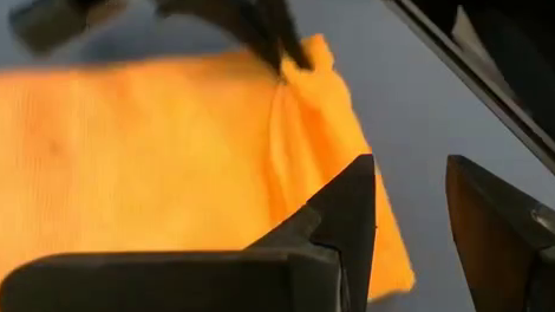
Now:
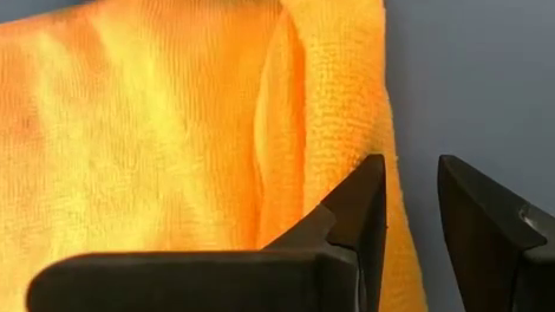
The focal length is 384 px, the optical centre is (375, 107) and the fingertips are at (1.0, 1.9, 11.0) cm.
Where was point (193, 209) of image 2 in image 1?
[214, 215]
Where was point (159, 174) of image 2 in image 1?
[185, 189]
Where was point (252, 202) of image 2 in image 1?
[272, 212]
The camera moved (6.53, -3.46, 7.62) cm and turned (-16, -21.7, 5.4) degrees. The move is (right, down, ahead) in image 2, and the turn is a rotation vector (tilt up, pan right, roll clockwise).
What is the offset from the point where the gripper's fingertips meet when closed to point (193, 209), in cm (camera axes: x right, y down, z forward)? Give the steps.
Match in image 1: (214, 215)
Lens distortion: small
Without the rotation = (214, 215) rotated by (16, 21.7, -5.4) degrees = (376, 107)
Parallax in x = 376 − 193 = 183 px
Pixels from centre = 376 − 375 = 1 px
Depth = (focal length × move right − pixels from centre × move ahead) / parallax = (384 × 6.53 − 1 × 7.62) / 183 = (2507.52 − 7.62) / 183 = 2499.9 / 183 = 13.7 cm
Right of the camera = (x − centre x) × depth / focal length = (193 − 375) × 13.7 / 384 = -6.5 cm
Down from the camera = (y − centre y) × depth / focal length = (209 − 107) × 13.7 / 384 = 3.6 cm
Offset = (right, down, depth) − fingertips = (-6.5, 3.6, 13.7) − (1.0, 1.9, 11.0) = (-7.5, 1.7, 2.7) cm
Would the fingertips close on that exact spot? no
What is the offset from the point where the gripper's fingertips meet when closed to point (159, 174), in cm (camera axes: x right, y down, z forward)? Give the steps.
Match in image 1: (185, 189)
Lens distortion: small
Without the rotation = (185, 189) rotated by (16, 21.7, -5.4) degrees = (349, 86)
Parallax in x = 349 − 159 = 190 px
Pixels from centre = 349 − 375 = -26 px
Depth = (focal length × move right − pixels from centre × move ahead) / parallax = (384 × 6.53 − (-26) × 7.62) / 190 = (2507.52 − (-198.12)) / 190 = 2705.64 / 190 = 14.2 cm
Right of the camera = (x − centre x) × depth / focal length = (159 − 375) × 14.2 / 384 = -8.0 cm
Down from the camera = (y − centre y) × depth / focal length = (174 − 107) × 14.2 / 384 = 2.5 cm
Offset = (right, down, depth) − fingertips = (-8.0, 2.5, 14.2) − (1.0, 1.9, 11.0) = (-9.0, 0.6, 3.2) cm
Would the fingertips close on that exact spot? no
